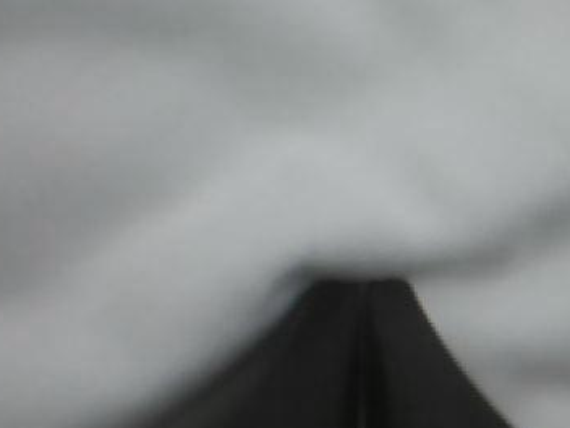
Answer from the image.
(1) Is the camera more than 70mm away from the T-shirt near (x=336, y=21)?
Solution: yes
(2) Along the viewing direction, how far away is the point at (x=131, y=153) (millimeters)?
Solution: It's about 106mm away.
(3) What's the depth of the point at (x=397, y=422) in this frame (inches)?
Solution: Roughly 3.2in.
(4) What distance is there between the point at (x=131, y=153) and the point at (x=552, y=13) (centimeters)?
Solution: Roughly 7.8cm in a straight line.
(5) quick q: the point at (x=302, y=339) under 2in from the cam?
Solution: no
